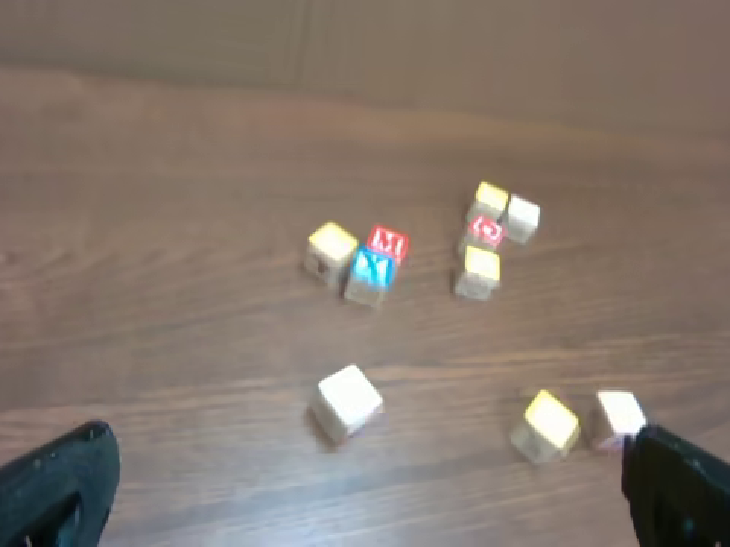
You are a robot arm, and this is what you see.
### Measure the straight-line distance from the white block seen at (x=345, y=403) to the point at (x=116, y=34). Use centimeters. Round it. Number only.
44

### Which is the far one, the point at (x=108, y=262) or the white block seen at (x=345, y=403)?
point at (x=108, y=262)

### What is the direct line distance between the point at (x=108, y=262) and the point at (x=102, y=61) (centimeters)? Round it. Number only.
27

